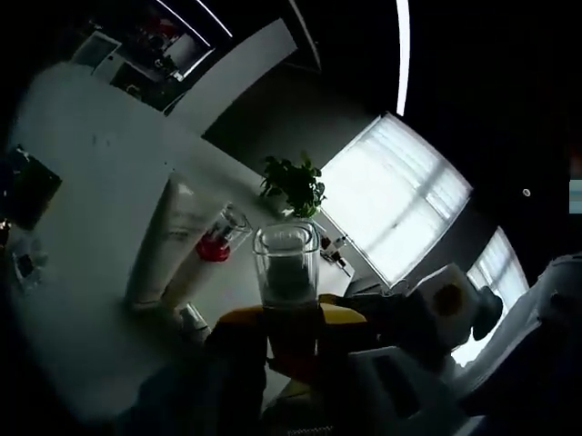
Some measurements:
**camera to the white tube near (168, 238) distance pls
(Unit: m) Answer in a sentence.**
The white tube near (168, 238) lies at roughly 0.12 m from the camera.

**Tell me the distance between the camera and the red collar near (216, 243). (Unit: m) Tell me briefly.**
The red collar near (216, 243) sits 0.18 m from the camera.

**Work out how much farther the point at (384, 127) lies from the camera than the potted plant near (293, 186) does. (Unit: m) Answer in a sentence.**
The range offset of the point at (384, 127) beyond the potted plant near (293, 186) is 1.47 m.

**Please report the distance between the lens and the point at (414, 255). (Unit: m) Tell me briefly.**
The camera depth at the point at (414, 255) is 2.04 m.

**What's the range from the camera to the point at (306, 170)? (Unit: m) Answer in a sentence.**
The distance between the camera and the point at (306, 170) comes out to 1.02 m.

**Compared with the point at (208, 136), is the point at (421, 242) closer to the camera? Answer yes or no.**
yes

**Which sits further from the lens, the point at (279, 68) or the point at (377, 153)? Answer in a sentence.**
Of the point at (377, 153) and the point at (279, 68), the one sitting further away is the point at (279, 68).

